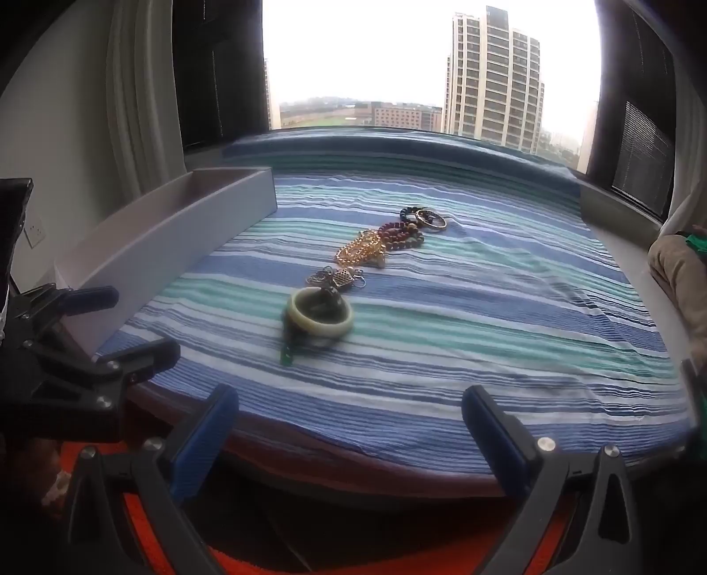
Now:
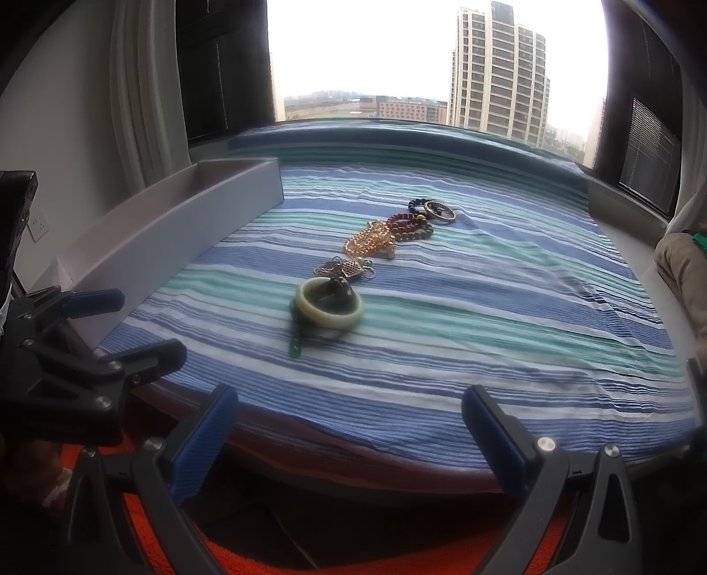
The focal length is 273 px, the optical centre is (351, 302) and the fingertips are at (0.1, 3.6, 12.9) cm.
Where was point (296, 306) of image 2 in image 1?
[287, 315]
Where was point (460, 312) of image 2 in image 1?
[450, 320]
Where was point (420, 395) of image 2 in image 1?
[409, 401]
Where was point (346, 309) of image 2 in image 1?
[336, 318]
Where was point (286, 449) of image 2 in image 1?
[278, 454]
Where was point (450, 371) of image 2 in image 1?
[439, 378]
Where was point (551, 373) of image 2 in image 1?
[540, 379]
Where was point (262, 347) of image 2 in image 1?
[255, 355]
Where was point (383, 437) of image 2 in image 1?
[373, 443]
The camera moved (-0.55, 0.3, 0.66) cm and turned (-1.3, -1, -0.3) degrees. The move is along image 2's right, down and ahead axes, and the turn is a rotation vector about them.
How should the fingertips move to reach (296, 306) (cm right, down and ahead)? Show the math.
Same point in image 1: (287, 315)
Lens distortion: small
Corrected for the turn = (287, 315) rotated by (1.3, 1, 0.3) degrees = (292, 308)
Shift in x = 292 - 296 = -4 px, too small to triangulate
Depth ≈ 29.7 cm
Right of the camera = (x - centre x) × depth / focal length = (296 - 351) × 29.7 / 273 = -6.0 cm
Down from the camera = (y - centre y) × depth / focal length = (306 - 302) × 29.7 / 273 = 0.4 cm
Offset = (right, down, depth) - fingertips = (-6.0, 0.4, 29.7) - (0.1, 3.6, 12.9) = (-6.1, -3.2, 16.8) cm
Would closing now pinch that exact spot? no
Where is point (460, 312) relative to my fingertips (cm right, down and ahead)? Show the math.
Same point in image 1: (450, 320)
Lens distortion: small
Corrected for the turn = (450, 320) rotated by (1.3, 1, 0.3) degrees = (455, 314)
Shift in x = 455 - 460 = -5 px, too small to triangulate
Depth ≈ 30.9 cm
Right of the camera ≈ 13.1 cm
Down from the camera ≈ 1.3 cm
Offset = (right, down, depth) - fingertips = (13.1, 1.3, 30.9) - (0.1, 3.6, 12.9) = (13.0, -2.3, 18.0) cm
Would closing now pinch that exact spot? no
